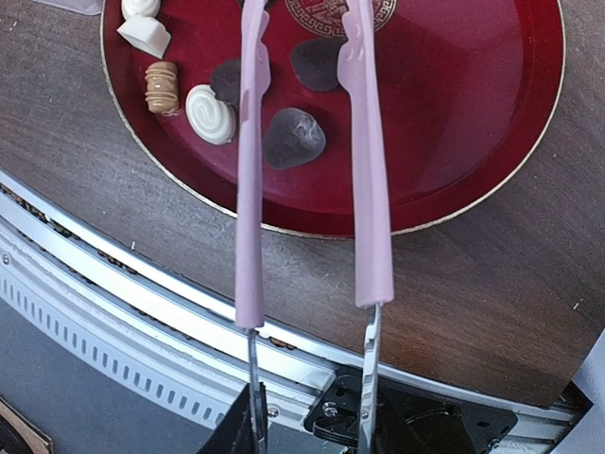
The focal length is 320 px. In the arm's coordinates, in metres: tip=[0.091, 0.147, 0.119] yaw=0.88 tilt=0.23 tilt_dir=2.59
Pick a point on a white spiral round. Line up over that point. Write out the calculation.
White spiral round: at (211, 117)
Where the gripper would land: (317, 277)
Error right in the image ≈ -0.057 m
Error up in the image ≈ 0.100 m
Image right, in the arm's axes = (cos(yaw), sin(yaw)) = (cos(0.88), sin(0.88)) = (0.637, 0.771)
Image up, in the arm's axes = (-sin(yaw), cos(yaw)) = (-0.771, 0.637)
Move = error right × image right + error up × image up = -0.057 × (0.637, 0.771) + 0.100 × (-0.771, 0.637) = (-0.113, 0.020) m
Goal = tip + move = (0.091, 0.147) + (-0.113, 0.020) = (-0.022, 0.167) m
Distance to move = √((-0.113)² + 0.020²) = 0.115 m
Lined up to begin with (within 0.02 m)? 0.115 ≥ 0.02, so no
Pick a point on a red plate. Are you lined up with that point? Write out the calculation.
Red plate: at (471, 68)
Where the gripper would land: (317, 277)
Error right in the image ≈ 0.102 m
Error up in the image ≈ 0.135 m
Image right, in the arm's axes = (cos(yaw), sin(yaw)) = (cos(0.88), sin(0.88)) = (0.637, 0.771)
Image up, in the arm's axes = (-sin(yaw), cos(yaw)) = (-0.771, 0.637)
Move = error right × image right + error up × image up = 0.102 × (0.637, 0.771) + 0.135 × (-0.771, 0.637) = (-0.039, 0.165) m
Goal = tip + move = (0.091, 0.147) + (-0.039, 0.165) = (0.052, 0.312) m
Distance to move = √((-0.039)² + 0.165²) = 0.170 m
Lined up (within 0.02 m)? 0.170 ≥ 0.02, so no
